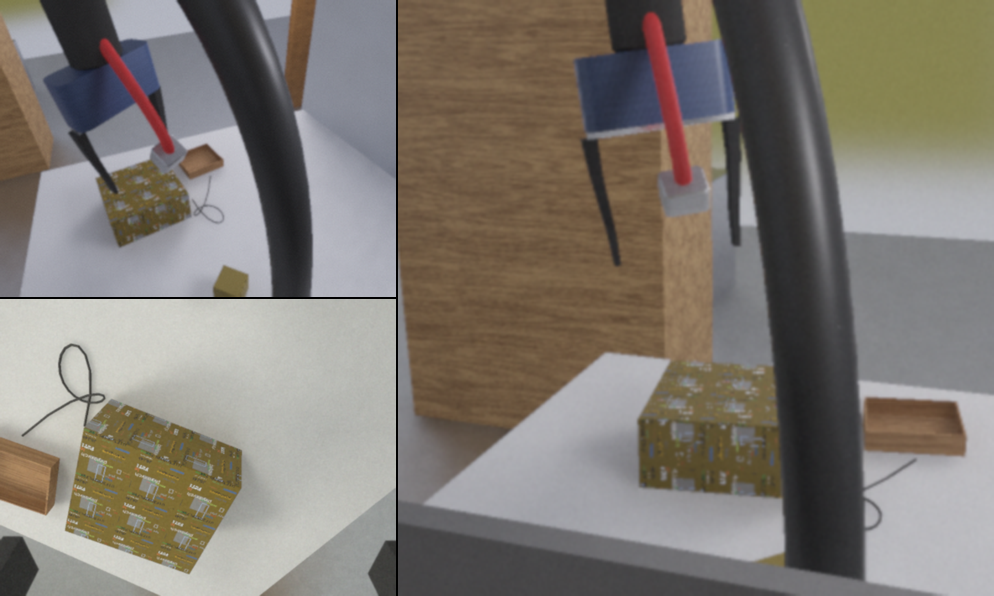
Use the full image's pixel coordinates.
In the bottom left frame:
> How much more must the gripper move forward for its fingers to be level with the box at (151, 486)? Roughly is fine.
roughly 22 centimeters
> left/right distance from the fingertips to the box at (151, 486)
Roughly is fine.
6 centimeters left
